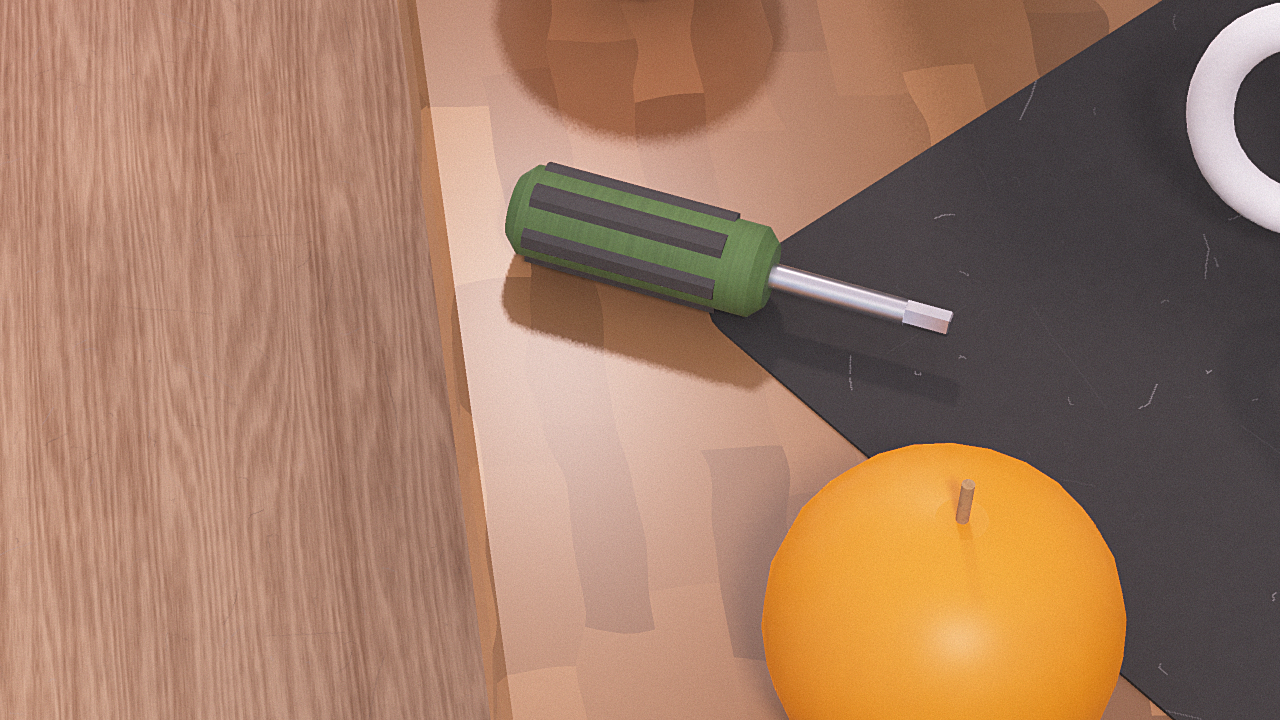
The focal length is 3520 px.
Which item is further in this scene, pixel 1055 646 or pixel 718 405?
pixel 718 405

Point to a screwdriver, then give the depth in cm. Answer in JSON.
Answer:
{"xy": [676, 249], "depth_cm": 75.0}

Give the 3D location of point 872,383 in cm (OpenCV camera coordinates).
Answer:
(5.0, 0.5, 75.2)

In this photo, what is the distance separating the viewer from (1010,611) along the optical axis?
64.0 cm

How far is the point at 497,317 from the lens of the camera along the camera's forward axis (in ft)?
2.496

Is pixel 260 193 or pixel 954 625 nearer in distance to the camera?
pixel 954 625

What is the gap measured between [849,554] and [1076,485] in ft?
0.337

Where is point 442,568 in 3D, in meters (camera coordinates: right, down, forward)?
(-0.086, 0.091, 1.540)

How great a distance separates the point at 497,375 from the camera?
0.750 metres

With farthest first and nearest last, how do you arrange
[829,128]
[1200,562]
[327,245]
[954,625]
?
[327,245]
[829,128]
[1200,562]
[954,625]

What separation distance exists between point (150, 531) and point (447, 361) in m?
0.792

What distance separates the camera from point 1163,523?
2.396 ft

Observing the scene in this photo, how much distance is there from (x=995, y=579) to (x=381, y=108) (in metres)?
1.112

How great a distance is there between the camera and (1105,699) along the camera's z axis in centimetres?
65.9

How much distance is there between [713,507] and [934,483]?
8.4 centimetres

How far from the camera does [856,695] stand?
0.645 metres

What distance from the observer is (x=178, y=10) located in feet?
5.787

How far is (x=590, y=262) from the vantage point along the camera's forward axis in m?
0.755
